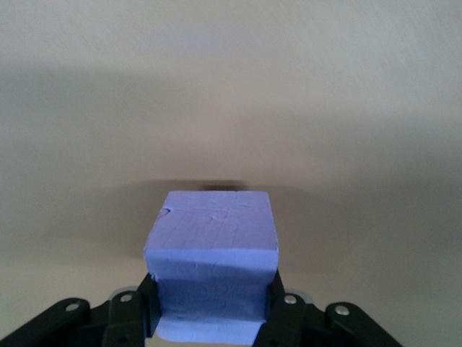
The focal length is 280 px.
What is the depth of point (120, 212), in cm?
20.1
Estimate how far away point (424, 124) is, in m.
0.180
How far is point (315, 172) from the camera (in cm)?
19.1
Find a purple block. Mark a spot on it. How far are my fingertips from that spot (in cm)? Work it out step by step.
Where the fingertips would meet: pixel (215, 282), depth ≈ 16.4 cm
Purple block: pixel (211, 249), depth ≈ 11.6 cm
Forward = object depth - fingertip depth = 11.6 - 16.4 = -4.8 cm
Right of the fingertips ≈ 0.1 cm
Down from the fingertips ≈ -3.2 cm
Straight-line distance = sqrt(forward^2 + right^2 + down^2) = sqrt((-4.8)^2 + 0.1^2 + (-3.2)^2) = 5.8 cm
